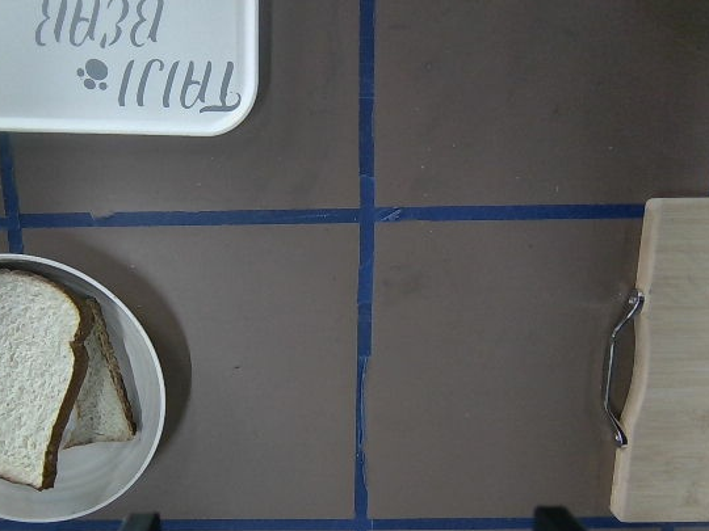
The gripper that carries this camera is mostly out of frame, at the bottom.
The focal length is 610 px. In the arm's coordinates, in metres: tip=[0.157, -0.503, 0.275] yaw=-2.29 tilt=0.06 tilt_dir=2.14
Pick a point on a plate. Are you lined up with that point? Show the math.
Plate: pixel (99, 471)
Going straight down, the gripper lands at: (321, 319)
Gap right in the picture ~ -0.168 m
Gap up in the picture ~ -0.110 m
Picture right, in the arm's axes = (cos(yaw), sin(yaw)) = (cos(-2.29), sin(-2.29)) = (-0.659, -0.752)
Picture up, in the arm's axes = (-sin(yaw), cos(yaw)) = (0.752, -0.659)
Move = gap right * picture right + gap up * picture up = -0.168 * (-0.659, -0.752) + (-0.110) * (0.752, -0.659) = (0.028, 0.199) m
New position = tip + move = (0.157, -0.503) + (0.028, 0.199) = (0.185, -0.304) m
Distance to move = sqrt(0.028**2 + 0.199**2) = 0.201 m
Lined up (within 0.02 m)? 0.201 >= 0.02, so no
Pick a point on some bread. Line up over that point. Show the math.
Bread: pixel (8, 363)
Going straight down, the gripper lands at: (321, 319)
Gap right in the picture ~ -0.209 m
Gap up in the picture ~ -0.017 m
Picture right, in the arm's axes = (cos(yaw), sin(yaw)) = (cos(-2.29), sin(-2.29)) = (-0.659, -0.752)
Picture up, in the arm's axes = (-sin(yaw), cos(yaw)) = (0.752, -0.659)
Move = gap right * picture right + gap up * picture up = -0.209 * (-0.659, -0.752) + (-0.017) * (0.752, -0.659) = (0.125, 0.168) m
New position = tip + move = (0.157, -0.503) + (0.125, 0.168) = (0.282, -0.335) m
Distance to move = sqrt(0.125**2 + 0.168**2) = 0.209 m
Already lined up (within 0.02 m)? 0.209 >= 0.02, so no
